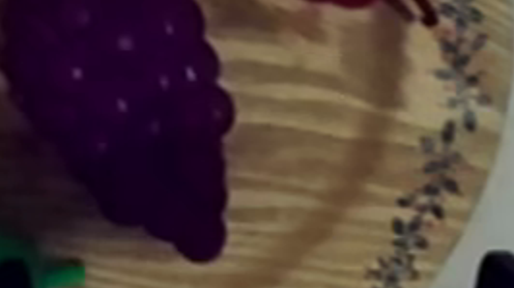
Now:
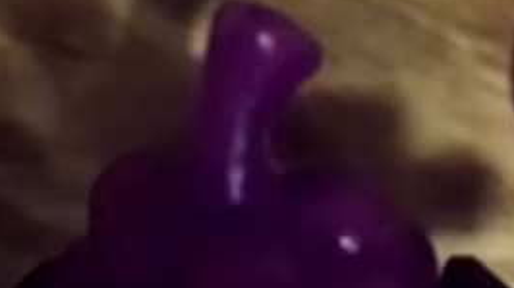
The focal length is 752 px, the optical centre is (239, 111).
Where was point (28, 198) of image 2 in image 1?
out of view
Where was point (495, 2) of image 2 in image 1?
out of view
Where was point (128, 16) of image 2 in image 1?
out of view
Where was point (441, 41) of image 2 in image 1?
out of view
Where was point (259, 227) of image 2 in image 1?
out of view
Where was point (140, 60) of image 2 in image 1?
out of view
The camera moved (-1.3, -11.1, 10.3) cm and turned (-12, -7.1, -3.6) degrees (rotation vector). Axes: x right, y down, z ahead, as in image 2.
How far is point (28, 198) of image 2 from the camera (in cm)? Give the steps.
Same point in image 1: out of view, so can't triangulate
Depth by eye ≈ 15.5 cm
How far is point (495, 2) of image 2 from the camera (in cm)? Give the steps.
Same point in image 1: out of view, so can't triangulate
Depth by eye ≈ 14.6 cm
